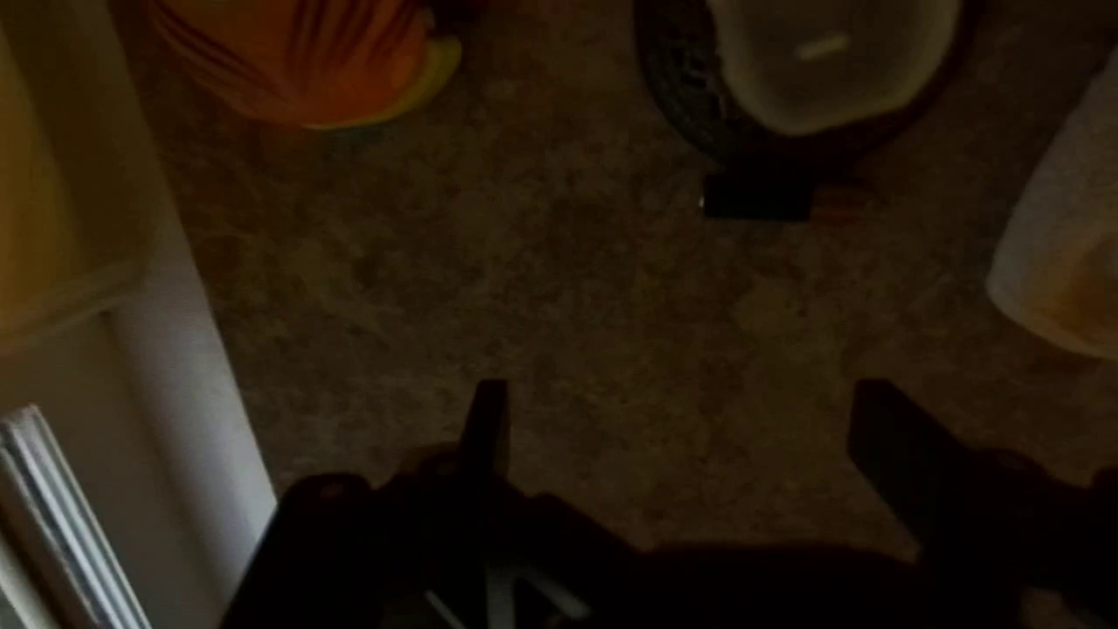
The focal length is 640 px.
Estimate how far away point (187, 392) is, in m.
0.373
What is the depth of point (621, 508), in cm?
27.5
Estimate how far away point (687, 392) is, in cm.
24.4
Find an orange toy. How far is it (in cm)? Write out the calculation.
Pixel: (320, 64)
Opposite edges: (184, 64), (458, 64)
Size in the image = 458 − 184 = 274 px
Physical size ≈ 7.8 cm
Distance from the camera = focal length × physical size ÷ size in the image = 640 × 7.8 ÷ 274 = 18.2 cm
